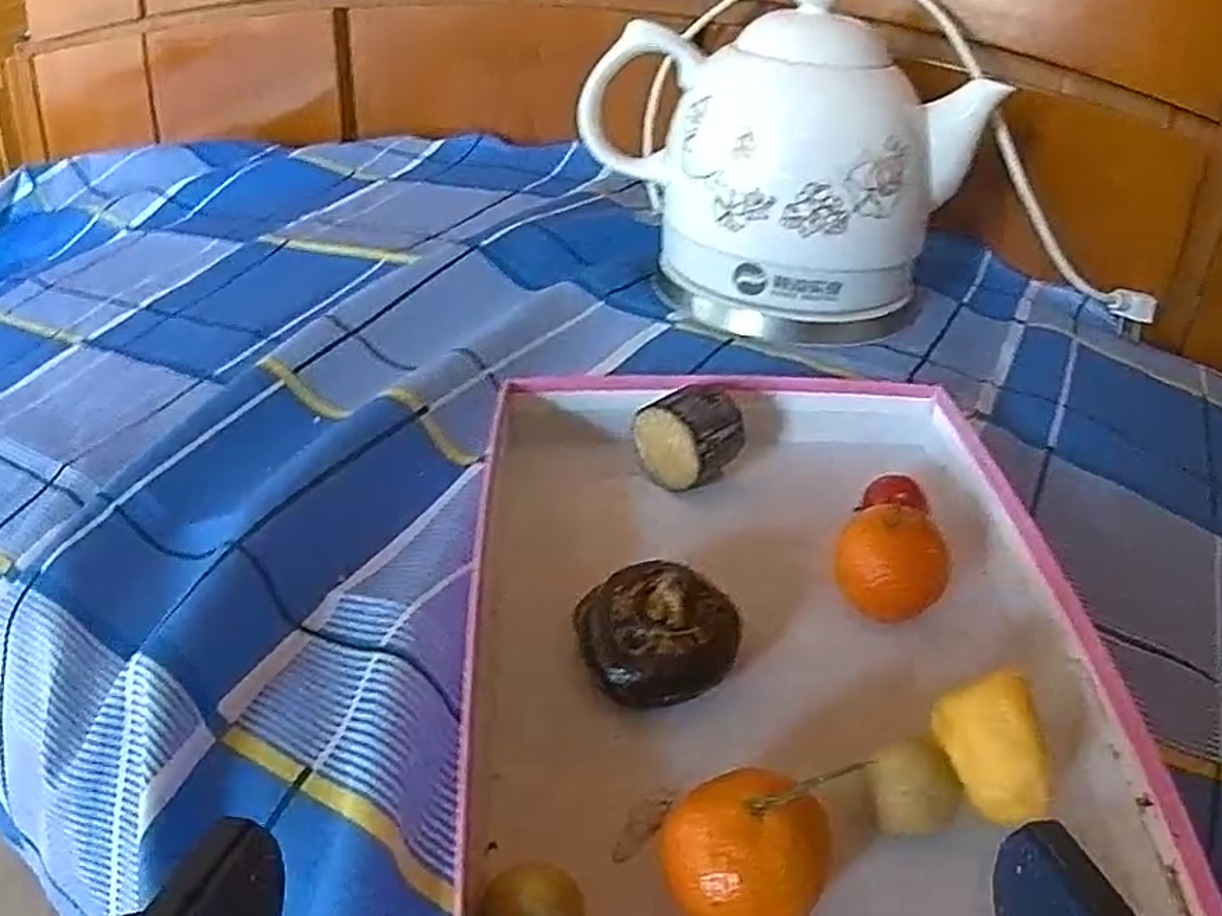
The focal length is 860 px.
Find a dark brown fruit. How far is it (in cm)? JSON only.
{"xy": [654, 634], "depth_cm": 24.2}
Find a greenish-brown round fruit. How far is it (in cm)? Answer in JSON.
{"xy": [529, 912], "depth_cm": 18.1}
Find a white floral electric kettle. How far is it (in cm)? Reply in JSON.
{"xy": [791, 174], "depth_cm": 38.1}
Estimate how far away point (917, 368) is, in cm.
42.0
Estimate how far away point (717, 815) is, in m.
0.19
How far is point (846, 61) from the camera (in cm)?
36.7
